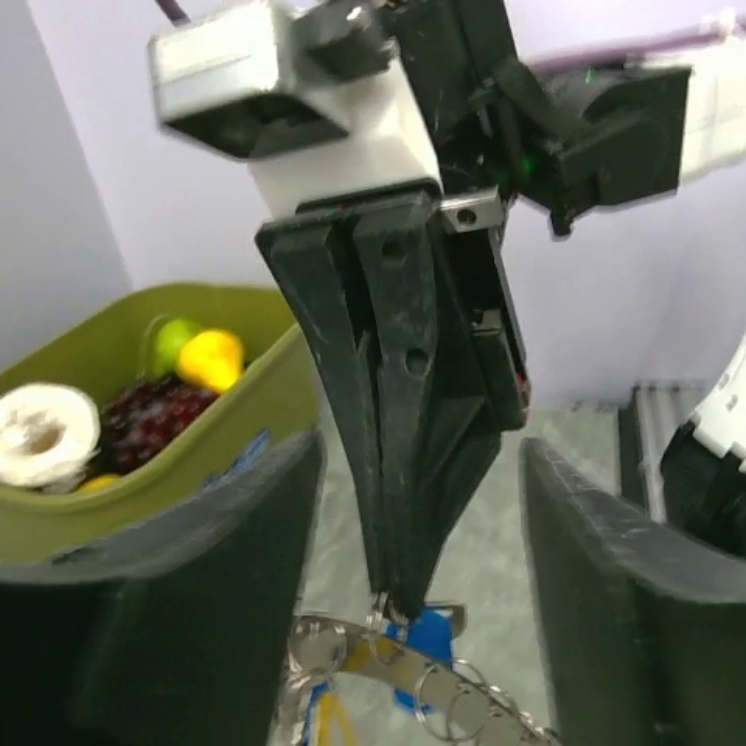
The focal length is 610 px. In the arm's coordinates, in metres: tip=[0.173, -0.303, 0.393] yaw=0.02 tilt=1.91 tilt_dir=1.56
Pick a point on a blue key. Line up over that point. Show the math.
Blue key: pixel (428, 634)
Where the gripper would land: (450, 654)
Gap right in the picture ≈ -0.007 m
Gap up in the picture ≈ 0.003 m
Picture right, in the arm's axes = (cos(yaw), sin(yaw)) = (cos(0.02), sin(0.02)) = (1.000, 0.020)
Picture up, in the arm's axes = (-sin(yaw), cos(yaw)) = (-0.020, 1.000)
Move = gap right × picture right + gap up × picture up = -0.007 × (1.000, 0.020) + 0.003 × (-0.020, 1.000) = (-0.007, 0.003) m
Target = tip + move = (0.173, -0.303) + (-0.007, 0.003) = (0.166, -0.300) m
Length of the move = √((-0.007)² + 0.003²) = 0.008 m
Lined up before the move (within 0.02 m)? 0.008 < 0.02, so yes
